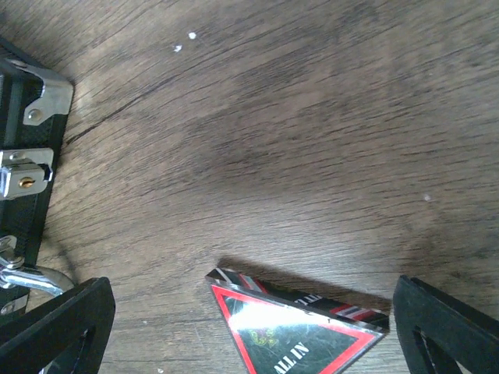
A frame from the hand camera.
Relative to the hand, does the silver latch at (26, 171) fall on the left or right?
left

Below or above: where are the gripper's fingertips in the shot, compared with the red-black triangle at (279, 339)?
above

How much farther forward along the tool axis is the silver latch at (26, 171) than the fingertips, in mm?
55 mm

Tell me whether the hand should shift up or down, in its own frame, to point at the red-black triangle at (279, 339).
down

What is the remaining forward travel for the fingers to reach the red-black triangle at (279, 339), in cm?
0.5 cm

